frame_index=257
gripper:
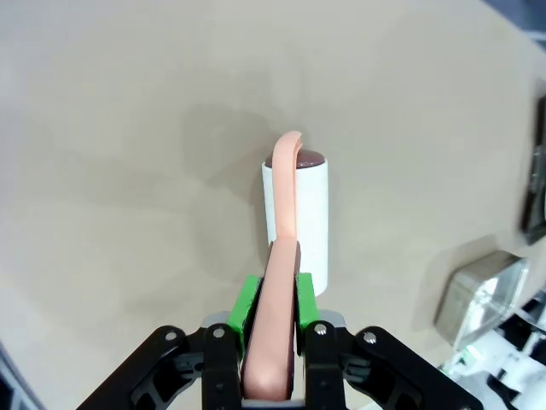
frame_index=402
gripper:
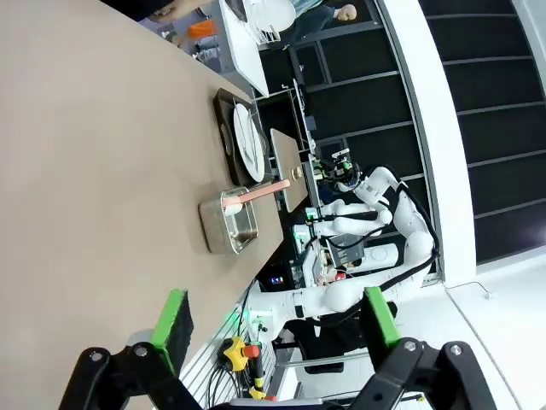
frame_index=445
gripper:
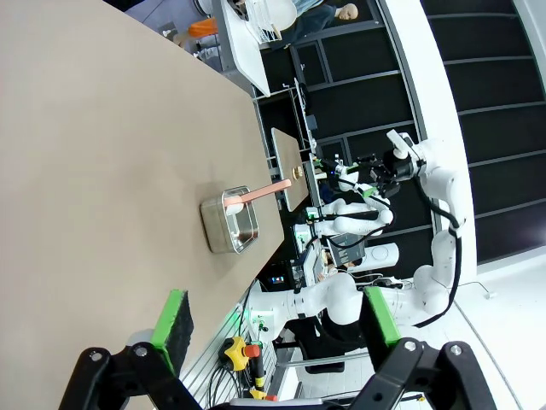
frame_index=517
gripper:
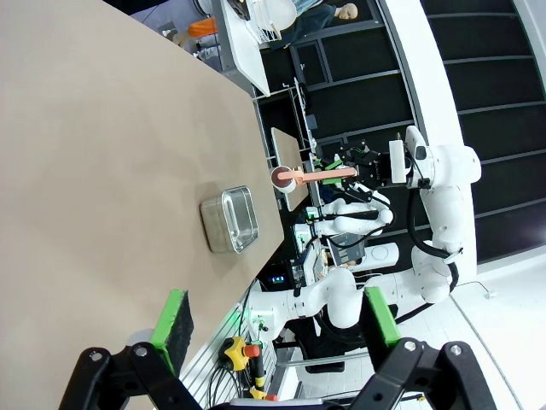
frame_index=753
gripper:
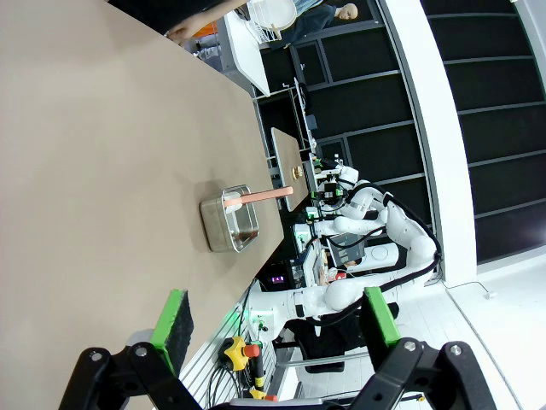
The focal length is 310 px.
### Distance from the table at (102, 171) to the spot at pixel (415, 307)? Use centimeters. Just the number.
413.9

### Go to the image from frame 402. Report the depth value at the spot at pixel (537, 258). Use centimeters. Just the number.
356.6

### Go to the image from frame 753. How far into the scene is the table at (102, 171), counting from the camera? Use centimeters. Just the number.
34.8

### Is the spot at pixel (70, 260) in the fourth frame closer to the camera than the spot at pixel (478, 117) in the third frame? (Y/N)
Y

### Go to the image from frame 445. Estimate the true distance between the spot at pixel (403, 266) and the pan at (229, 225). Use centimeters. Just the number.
420.3

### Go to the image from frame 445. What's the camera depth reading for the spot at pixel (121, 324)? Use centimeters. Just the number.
32.4

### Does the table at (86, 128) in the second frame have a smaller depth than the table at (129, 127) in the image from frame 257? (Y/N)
N

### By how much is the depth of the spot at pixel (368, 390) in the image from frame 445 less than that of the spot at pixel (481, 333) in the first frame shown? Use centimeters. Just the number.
30.8

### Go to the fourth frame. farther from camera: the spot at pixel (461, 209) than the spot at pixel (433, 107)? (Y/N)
N

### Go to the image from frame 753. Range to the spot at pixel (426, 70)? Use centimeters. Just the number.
339.0

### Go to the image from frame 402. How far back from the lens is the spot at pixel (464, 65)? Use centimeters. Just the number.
329.7

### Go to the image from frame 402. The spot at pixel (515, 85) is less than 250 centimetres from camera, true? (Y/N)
N

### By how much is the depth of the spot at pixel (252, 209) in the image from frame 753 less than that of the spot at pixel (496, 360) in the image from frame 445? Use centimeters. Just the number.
145.1

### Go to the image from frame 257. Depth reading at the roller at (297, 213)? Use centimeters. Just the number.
18.0

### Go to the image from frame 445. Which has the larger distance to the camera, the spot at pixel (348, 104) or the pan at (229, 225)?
spot at pixel (348, 104)

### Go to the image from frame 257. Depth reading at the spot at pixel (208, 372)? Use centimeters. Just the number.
8.4

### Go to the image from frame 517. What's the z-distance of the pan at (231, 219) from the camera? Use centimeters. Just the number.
59.3

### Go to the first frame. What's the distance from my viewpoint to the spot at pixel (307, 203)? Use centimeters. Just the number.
19.2

